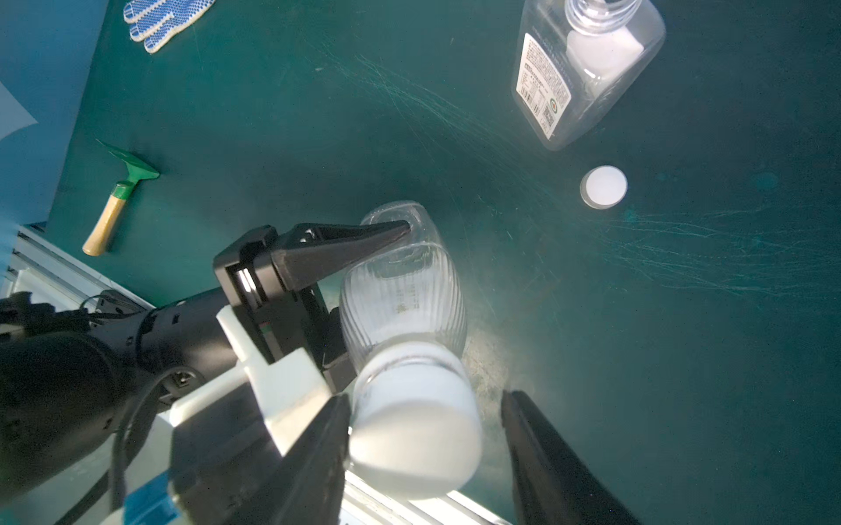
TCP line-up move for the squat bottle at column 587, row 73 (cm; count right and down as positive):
[10, -10]
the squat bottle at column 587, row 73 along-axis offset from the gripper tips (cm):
15
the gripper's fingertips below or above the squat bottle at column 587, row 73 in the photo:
below
